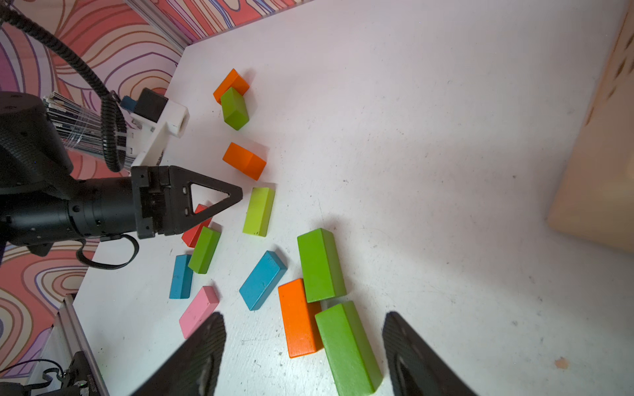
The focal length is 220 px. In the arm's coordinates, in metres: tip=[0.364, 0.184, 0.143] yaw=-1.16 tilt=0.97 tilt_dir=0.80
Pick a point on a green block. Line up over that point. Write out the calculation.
Green block: pixel (324, 285)
Where the gripper would land: (377, 311)
Gap right in the picture ≈ -0.038 m
Gap up in the picture ≈ 0.020 m
Picture right, in the arm's axes = (cos(yaw), sin(yaw)) = (cos(-1.16), sin(-1.16)) = (0.399, -0.917)
Picture up, in the arm's axes = (-sin(yaw), cos(yaw)) = (0.917, 0.399)
Move = gap right × picture right + gap up × picture up = -0.038 × (0.399, -0.917) + 0.020 × (0.917, 0.399) = (0.003, 0.043) m
Goal = tip + move = (0.364, 0.184) + (0.003, 0.043) = (0.367, 0.227) m
Distance to move = √(0.003² + 0.043²) = 0.043 m
Lined up before moving (within 0.02 m)? 0.043 ≥ 0.02, so no
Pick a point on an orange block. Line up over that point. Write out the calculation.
Orange block: pixel (302, 336)
Where the gripper would land: (377, 311)
Gap right in the picture ≈ -0.063 m
Gap up in the picture ≈ -0.019 m
Picture right, in the arm's axes = (cos(yaw), sin(yaw)) = (cos(-1.16), sin(-1.16)) = (0.399, -0.917)
Picture up, in the arm's axes = (-sin(yaw), cos(yaw)) = (0.917, 0.399)
Move = gap right × picture right + gap up × picture up = -0.063 × (0.399, -0.917) + (-0.019) × (0.917, 0.399) = (-0.043, 0.050) m
Goal = tip + move = (0.364, 0.184) + (-0.043, 0.050) = (0.321, 0.234) m
Distance to move = √((-0.043)² + 0.050²) = 0.066 m
Lined up before moving (within 0.02 m)? 0.066 ≥ 0.02, so no
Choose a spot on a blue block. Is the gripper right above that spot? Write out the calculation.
Blue block: pixel (269, 270)
Where the gripper would land: (377, 311)
Gap right in the picture ≈ -0.117 m
Gap up in the picture ≈ 0.038 m
Picture right, in the arm's axes = (cos(yaw), sin(yaw)) = (cos(-1.16), sin(-1.16)) = (0.399, -0.917)
Picture up, in the arm's axes = (-sin(yaw), cos(yaw)) = (0.917, 0.399)
Move = gap right × picture right + gap up × picture up = -0.117 × (0.399, -0.917) + 0.038 × (0.917, 0.399) = (-0.012, 0.122) m
Goal = tip + move = (0.364, 0.184) + (-0.012, 0.122) = (0.352, 0.306) m
Distance to move = √((-0.012)² + 0.122²) = 0.123 m
Lined up (within 0.02 m)? 0.123 ≥ 0.02, so no
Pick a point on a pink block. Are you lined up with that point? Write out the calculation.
Pink block: pixel (203, 304)
Where the gripper would land: (377, 311)
Gap right in the picture ≈ -0.225 m
Gap up in the picture ≈ 0.003 m
Picture right, in the arm's axes = (cos(yaw), sin(yaw)) = (cos(-1.16), sin(-1.16)) = (0.399, -0.917)
Picture up, in the arm's axes = (-sin(yaw), cos(yaw)) = (0.917, 0.399)
Move = gap right × picture right + gap up × picture up = -0.225 × (0.399, -0.917) + 0.003 × (0.917, 0.399) = (-0.087, 0.208) m
Goal = tip + move = (0.364, 0.184) + (-0.087, 0.208) = (0.277, 0.392) m
Distance to move = √((-0.087)² + 0.208²) = 0.225 m
Lined up (within 0.02 m)? 0.225 ≥ 0.02, so no
